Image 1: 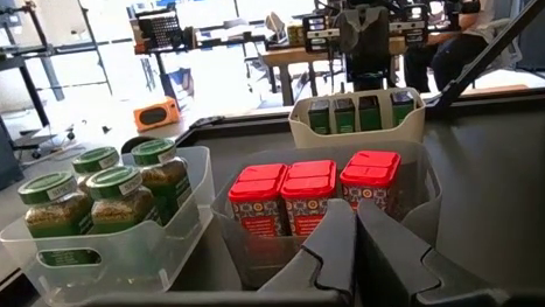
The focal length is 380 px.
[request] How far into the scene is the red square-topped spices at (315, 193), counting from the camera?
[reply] That's 333 mm.
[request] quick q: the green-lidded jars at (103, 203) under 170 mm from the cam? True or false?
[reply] False
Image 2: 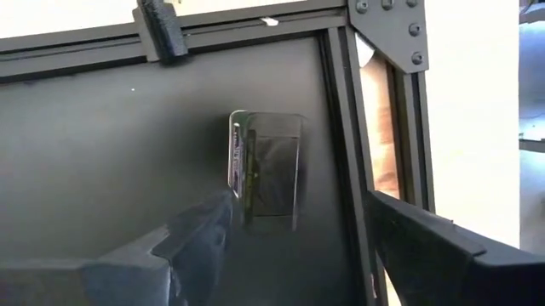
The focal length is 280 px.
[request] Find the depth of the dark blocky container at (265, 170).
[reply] Roughly 127 mm.
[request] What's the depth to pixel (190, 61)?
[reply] Roughly 196 mm.
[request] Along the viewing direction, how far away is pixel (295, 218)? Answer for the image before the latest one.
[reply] Roughly 347 mm from the viewpoint.
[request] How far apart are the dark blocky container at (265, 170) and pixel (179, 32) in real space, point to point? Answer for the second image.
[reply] Somewhere around 105 mm.
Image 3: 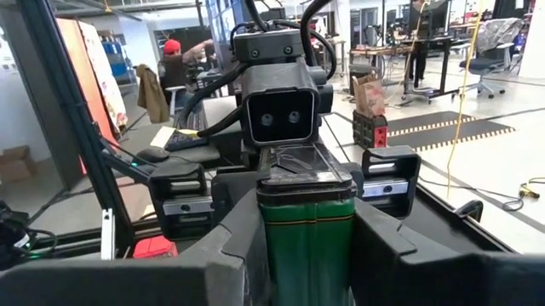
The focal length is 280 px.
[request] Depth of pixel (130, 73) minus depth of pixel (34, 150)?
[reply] Roughly 1135 mm farther from the camera.
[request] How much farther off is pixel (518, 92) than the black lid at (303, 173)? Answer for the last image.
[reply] Estimated 4145 mm.
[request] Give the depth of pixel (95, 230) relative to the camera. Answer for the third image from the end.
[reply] It's about 365 mm away.
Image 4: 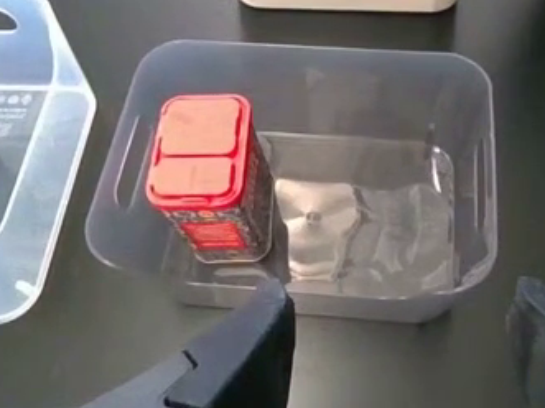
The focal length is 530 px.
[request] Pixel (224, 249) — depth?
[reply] 313 mm from the camera.
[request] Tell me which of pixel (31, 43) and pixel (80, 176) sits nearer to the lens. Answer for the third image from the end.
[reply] It looks like pixel (31, 43) is nearer.
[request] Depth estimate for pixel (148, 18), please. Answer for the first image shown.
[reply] Estimated at 3354 mm.
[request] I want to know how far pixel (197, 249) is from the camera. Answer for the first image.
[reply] Its depth is about 444 mm.
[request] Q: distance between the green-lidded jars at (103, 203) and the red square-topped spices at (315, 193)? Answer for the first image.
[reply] Looks like 189 mm.
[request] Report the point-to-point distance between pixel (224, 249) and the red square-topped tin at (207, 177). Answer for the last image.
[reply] About 60 mm.
